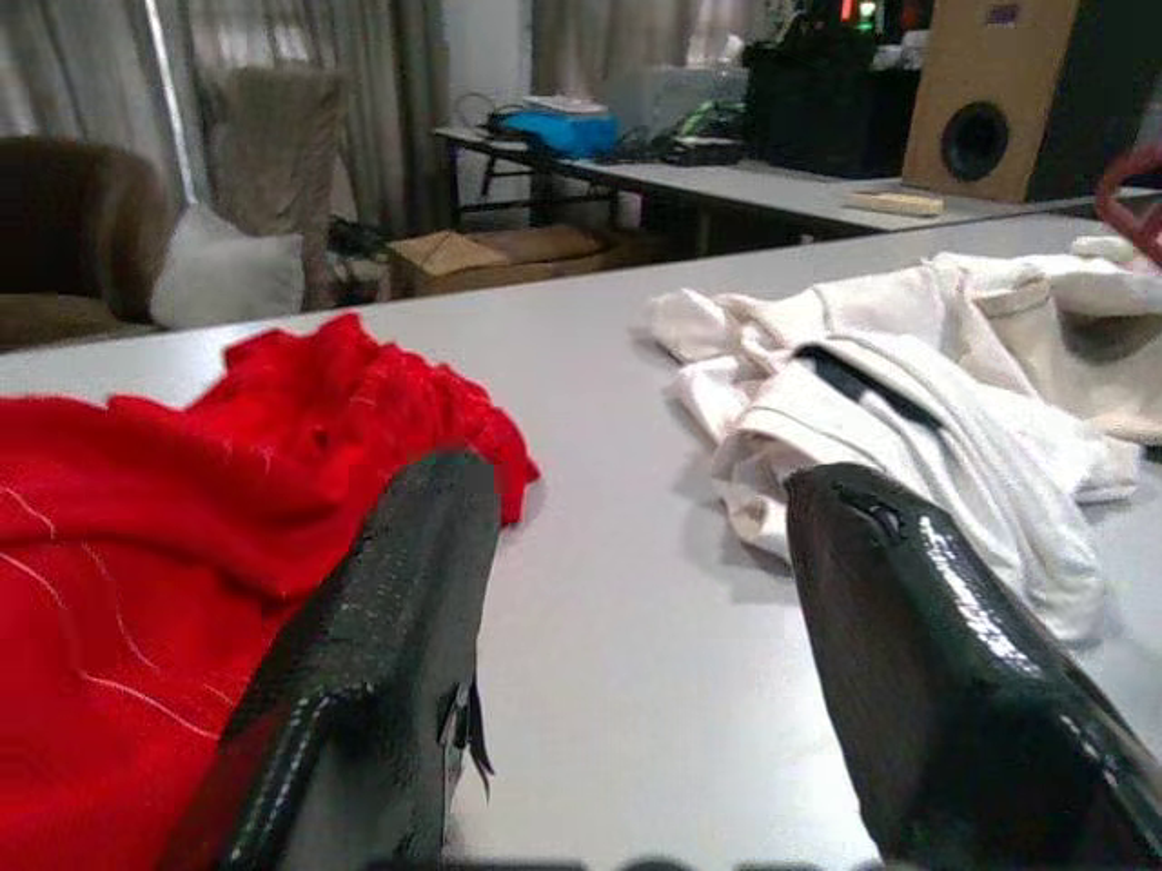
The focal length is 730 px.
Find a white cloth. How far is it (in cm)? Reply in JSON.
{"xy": [1006, 463], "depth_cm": 27.9}
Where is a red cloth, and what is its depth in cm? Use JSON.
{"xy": [167, 534], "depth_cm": 21.2}
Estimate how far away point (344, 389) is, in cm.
31.7
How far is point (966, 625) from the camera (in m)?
0.063
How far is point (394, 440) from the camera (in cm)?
29.7
